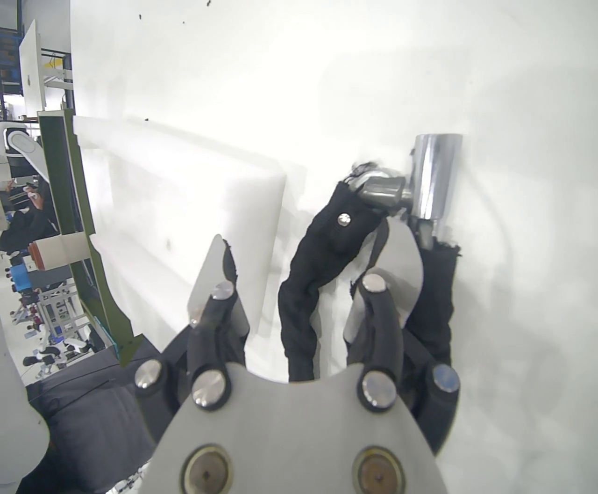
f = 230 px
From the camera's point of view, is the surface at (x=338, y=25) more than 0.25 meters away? No.
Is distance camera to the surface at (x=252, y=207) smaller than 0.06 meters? No.
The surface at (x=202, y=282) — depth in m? 0.096 meters.
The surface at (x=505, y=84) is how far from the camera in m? 0.081 meters.
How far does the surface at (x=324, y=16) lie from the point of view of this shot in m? 0.110 meters.
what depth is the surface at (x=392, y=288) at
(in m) 0.086 meters.
